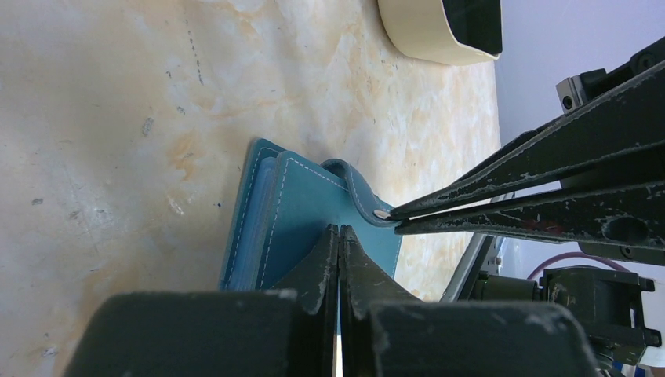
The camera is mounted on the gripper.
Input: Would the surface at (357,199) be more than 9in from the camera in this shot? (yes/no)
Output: no
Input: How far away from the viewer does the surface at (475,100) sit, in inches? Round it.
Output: Its depth is about 17in.
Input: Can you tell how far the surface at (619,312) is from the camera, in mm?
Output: Depth: 294mm.
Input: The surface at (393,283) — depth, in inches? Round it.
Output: Around 3in.
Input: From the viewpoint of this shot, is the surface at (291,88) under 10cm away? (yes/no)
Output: no
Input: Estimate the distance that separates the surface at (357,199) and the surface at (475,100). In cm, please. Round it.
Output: Looks like 34cm.
